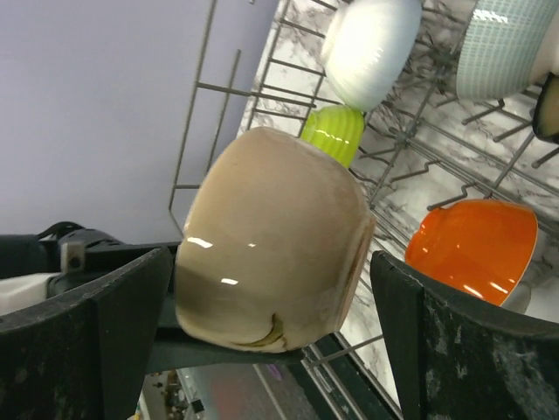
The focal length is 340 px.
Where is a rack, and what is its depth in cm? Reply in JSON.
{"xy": [428, 140], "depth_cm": 39.7}
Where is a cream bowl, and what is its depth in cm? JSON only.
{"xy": [371, 34], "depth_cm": 30.5}
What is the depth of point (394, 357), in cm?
11.6
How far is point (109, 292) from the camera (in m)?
0.097
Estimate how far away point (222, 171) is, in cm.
14.2
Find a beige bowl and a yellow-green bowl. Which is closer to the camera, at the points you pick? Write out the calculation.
Beige bowl: at (280, 225), depth ≈ 13.5 cm
Yellow-green bowl: at (333, 129), depth ≈ 36.8 cm
Depths: 13.5 < 36.8
Answer: beige bowl
